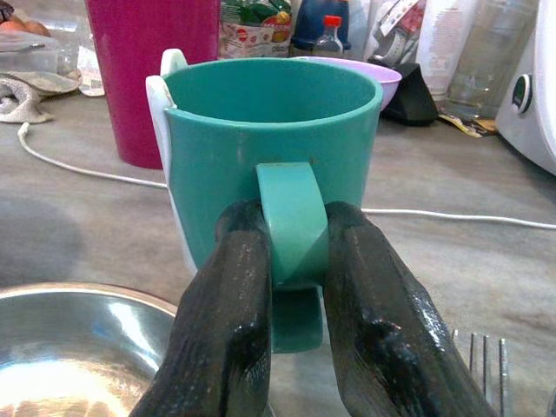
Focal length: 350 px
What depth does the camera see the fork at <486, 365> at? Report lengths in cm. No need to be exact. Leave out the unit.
15
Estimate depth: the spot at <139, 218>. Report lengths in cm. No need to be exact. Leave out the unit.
23
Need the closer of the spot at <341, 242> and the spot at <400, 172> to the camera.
spot at <341, 242>
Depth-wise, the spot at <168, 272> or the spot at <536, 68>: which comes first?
spot at <168, 272>
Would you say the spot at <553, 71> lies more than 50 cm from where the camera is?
no
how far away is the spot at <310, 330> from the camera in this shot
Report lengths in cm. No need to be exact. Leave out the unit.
9
